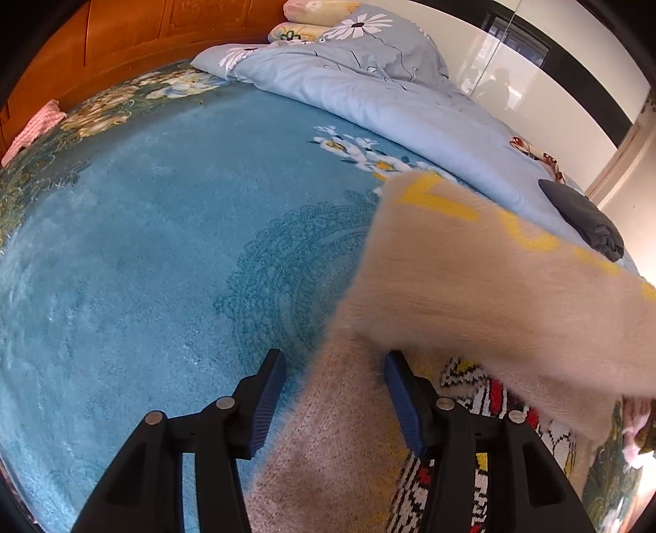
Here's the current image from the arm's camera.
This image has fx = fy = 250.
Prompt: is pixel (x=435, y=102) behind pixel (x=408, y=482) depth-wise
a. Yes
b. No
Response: a

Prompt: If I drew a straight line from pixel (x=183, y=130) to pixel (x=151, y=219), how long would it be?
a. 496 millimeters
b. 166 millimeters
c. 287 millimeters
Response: b

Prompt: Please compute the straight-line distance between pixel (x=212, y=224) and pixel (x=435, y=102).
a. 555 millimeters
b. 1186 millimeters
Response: a

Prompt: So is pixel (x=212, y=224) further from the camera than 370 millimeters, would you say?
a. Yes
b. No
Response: b

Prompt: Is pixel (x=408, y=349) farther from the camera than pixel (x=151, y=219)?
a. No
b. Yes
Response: a

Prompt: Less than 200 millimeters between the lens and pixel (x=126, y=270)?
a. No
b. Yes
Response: b

